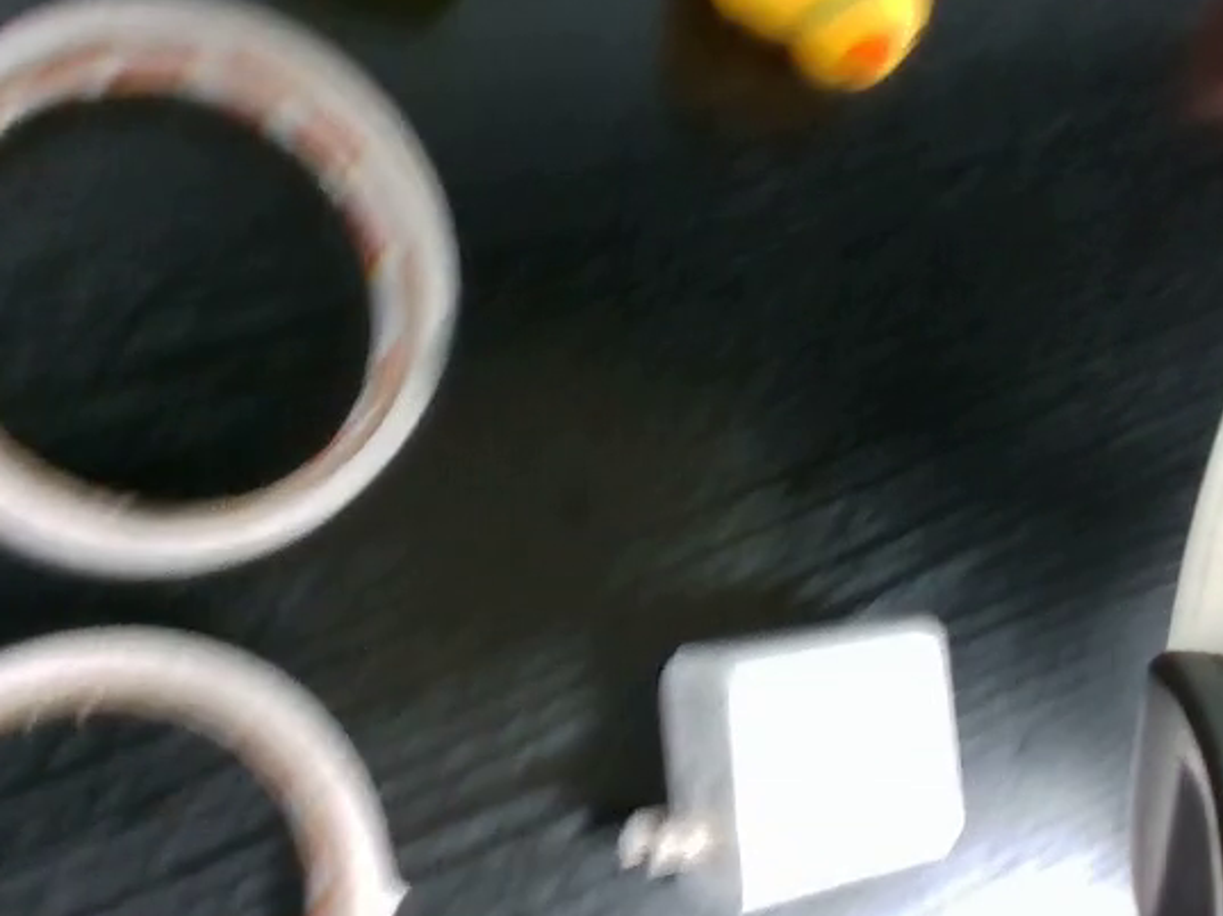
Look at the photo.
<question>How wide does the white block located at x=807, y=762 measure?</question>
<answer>6.3 centimeters</answer>
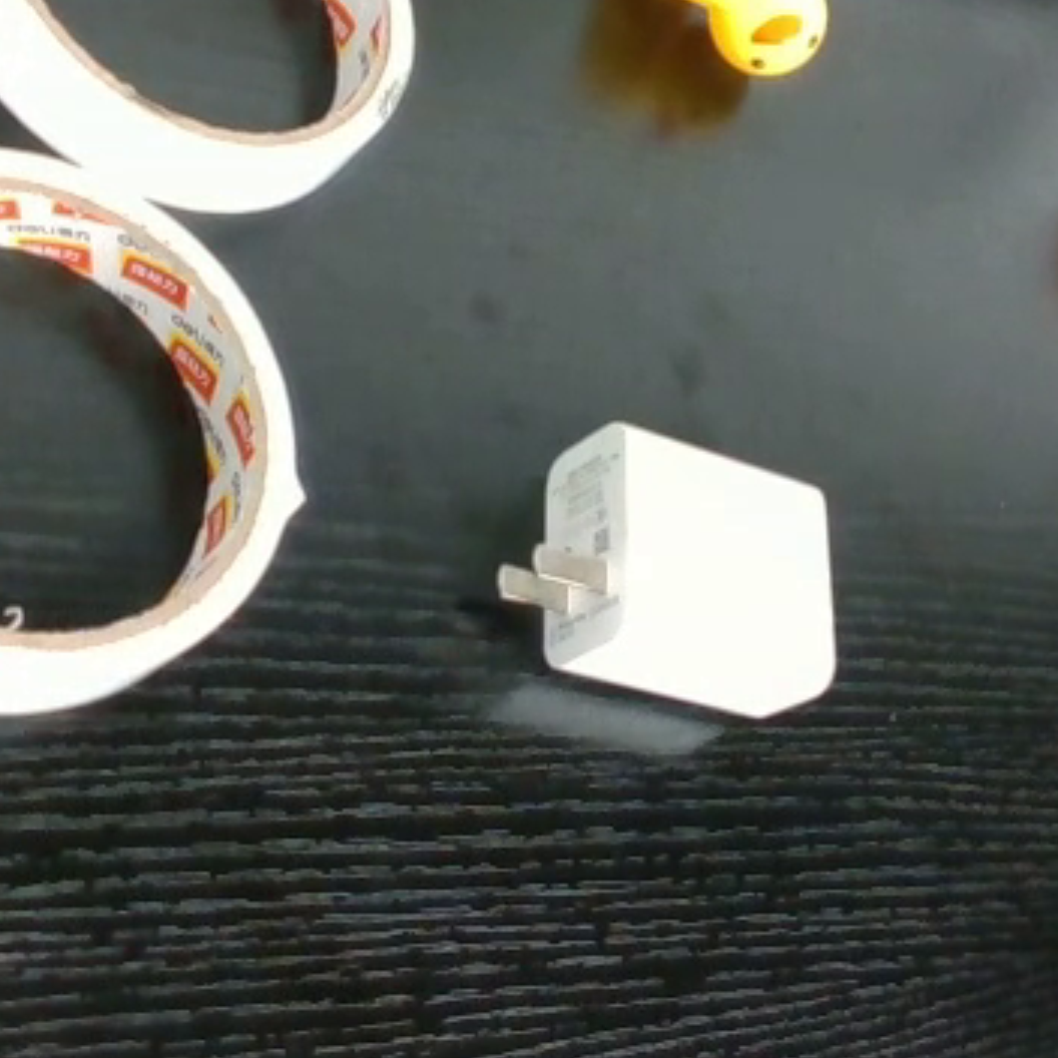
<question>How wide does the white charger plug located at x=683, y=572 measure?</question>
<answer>6.2 centimeters</answer>
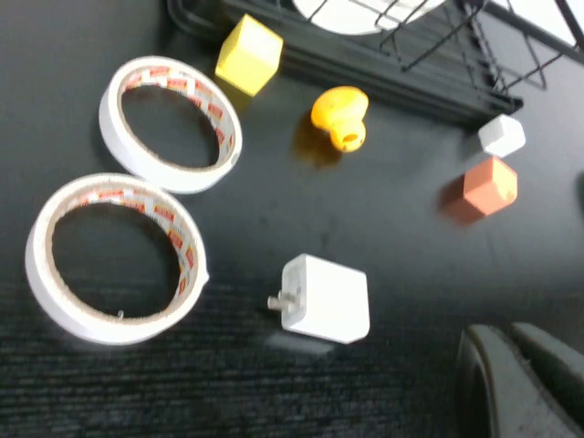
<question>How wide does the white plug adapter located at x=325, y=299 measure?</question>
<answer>6.1 centimeters</answer>
